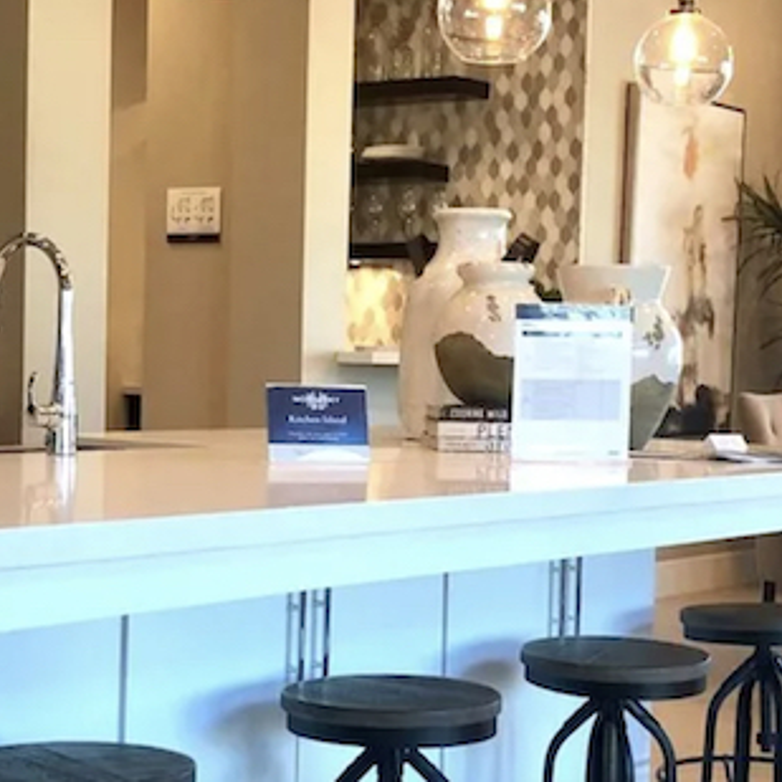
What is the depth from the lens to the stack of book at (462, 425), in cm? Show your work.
Opposite edges: (425, 426), (509, 430)
Physical span across the view ≈ 14.3 cm
Apparent span = √((509 - 425)² + (430 - 426)²) = 84 px
Focal length ≈ 1830 px
Depth = focal length · physical span / apparent span = 1830 · 14.3 / 84 = 311.5 cm
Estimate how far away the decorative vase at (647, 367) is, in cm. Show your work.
Opposite edges: (567, 266), (646, 445)
Physical span across the view ≈ 34.8 cm
Apparent span = √((646 - 567)² + (445 - 266)²) = 196 px
Depth = focal length · physical span / apparent span = 1830 · 34.8 / 196 = 324.9 cm
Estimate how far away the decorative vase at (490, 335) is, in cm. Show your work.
Opposite edges: (506, 261), (463, 405)
Physical span across the view ≈ 25.6 cm
Apparent span = √((506 - 463)² + (405 - 261)²) = 150 px
Depth = focal length · physical span / apparent span = 1830 · 25.6 / 150 = 312.3 cm
